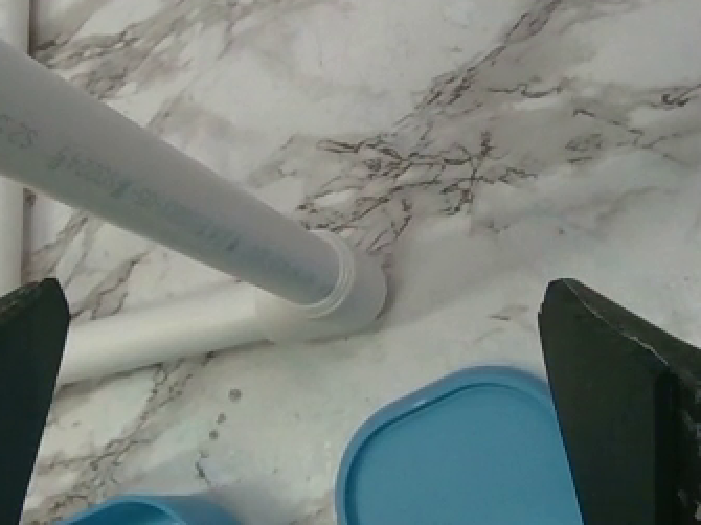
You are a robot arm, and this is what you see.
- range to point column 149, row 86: 41.7 cm
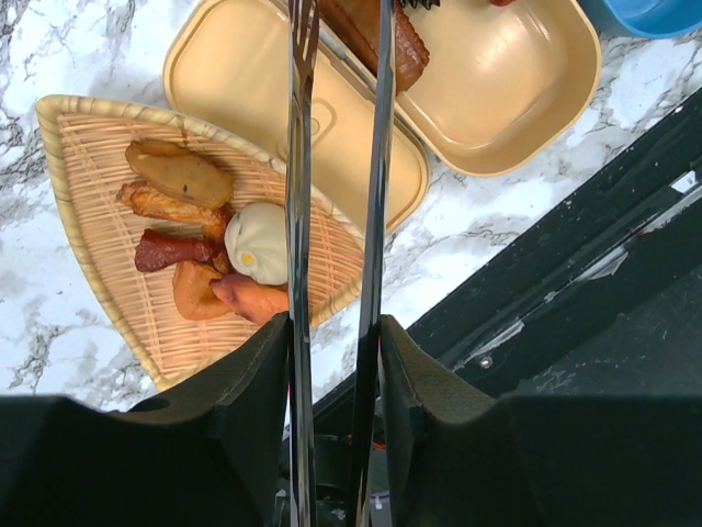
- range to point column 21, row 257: 34.3 cm
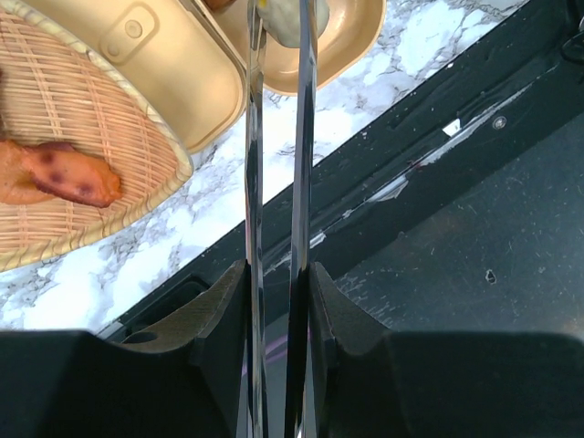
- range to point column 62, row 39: 22.1 cm
